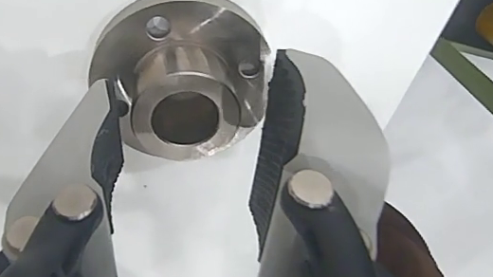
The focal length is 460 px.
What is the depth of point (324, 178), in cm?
8.2
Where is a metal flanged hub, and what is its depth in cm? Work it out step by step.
Position in the image: (188, 113)
Edges: (141, 0), (227, 145)
Size in the image = √((227 - 141)² + (145 - 0)²) = 169 px
Actual size ≈ 4.6 cm
Distance from the camera = focal length × actual size / size in the image = 460 × 4.6 / 169 = 12.5 cm
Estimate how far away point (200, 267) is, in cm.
19.6
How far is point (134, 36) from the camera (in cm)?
12.8
